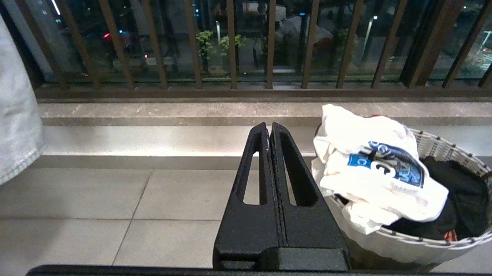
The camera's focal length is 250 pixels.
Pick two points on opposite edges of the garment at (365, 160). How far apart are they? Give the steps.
Real size: about 29.4 cm
Endpoints: (331, 105), (400, 217)
Size in the image = sqrt((400 - 331)^2 + (217 - 105)^2) = 132 px
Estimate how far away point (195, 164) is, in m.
1.03
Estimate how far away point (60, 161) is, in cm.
104.0
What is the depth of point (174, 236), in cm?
82.3
